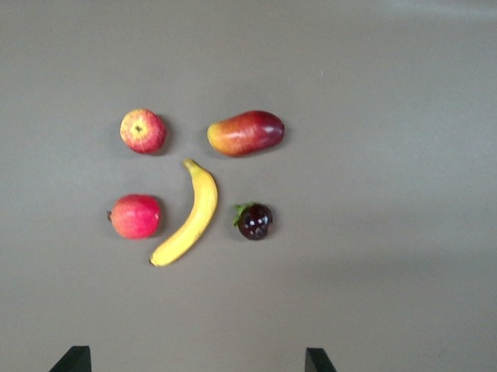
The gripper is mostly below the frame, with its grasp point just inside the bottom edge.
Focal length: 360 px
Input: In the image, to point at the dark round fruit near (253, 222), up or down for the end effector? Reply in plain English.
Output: Camera frame says up.
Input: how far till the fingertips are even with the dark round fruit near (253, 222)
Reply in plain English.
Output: Close to 422 mm.
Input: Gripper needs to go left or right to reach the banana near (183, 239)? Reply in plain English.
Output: Should be left.
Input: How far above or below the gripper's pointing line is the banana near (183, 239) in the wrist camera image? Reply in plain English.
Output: Moving 6 mm up aligns it.
